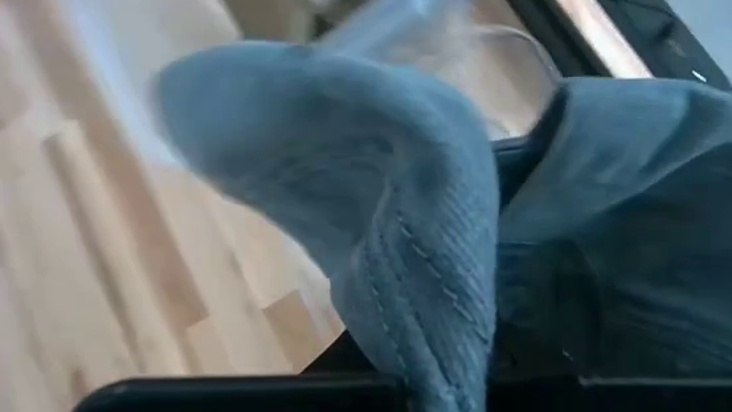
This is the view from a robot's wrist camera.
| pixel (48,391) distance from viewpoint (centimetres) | 40 |
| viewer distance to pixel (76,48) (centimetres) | 42 |
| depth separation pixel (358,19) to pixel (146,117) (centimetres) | 22 |
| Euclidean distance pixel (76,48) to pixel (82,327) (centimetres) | 27 |
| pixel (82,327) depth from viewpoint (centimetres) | 40 |
